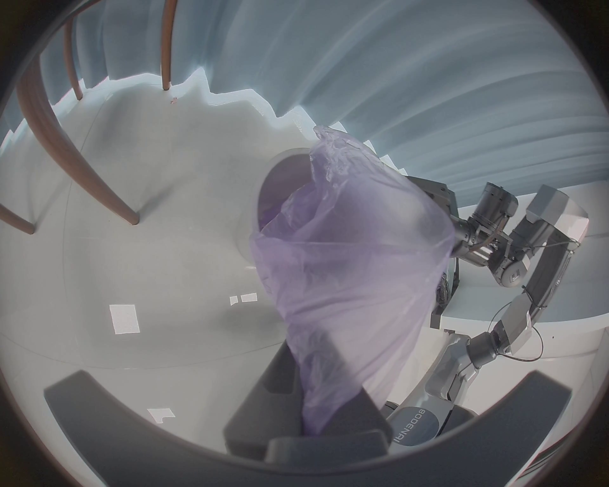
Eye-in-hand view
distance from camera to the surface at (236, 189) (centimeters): 40.4
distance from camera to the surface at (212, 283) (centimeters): 35.1
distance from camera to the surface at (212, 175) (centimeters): 37.1
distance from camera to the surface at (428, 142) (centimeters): 60.0
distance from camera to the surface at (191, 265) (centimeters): 33.0
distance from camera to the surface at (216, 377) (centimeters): 31.0
